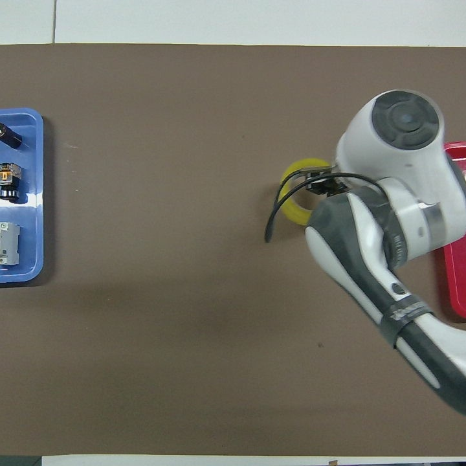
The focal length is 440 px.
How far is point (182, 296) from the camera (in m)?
0.845
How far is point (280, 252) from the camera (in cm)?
85.2
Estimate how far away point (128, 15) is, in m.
0.914
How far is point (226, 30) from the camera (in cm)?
90.9
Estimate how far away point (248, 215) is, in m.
0.856
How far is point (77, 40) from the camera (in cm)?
90.0
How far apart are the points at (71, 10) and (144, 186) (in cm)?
39.8
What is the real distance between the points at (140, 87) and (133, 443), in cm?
68.3
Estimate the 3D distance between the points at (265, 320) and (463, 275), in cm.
38.3
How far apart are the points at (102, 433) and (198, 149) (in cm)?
56.5
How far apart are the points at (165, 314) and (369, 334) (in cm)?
38.9
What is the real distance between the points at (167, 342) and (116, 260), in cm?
18.4
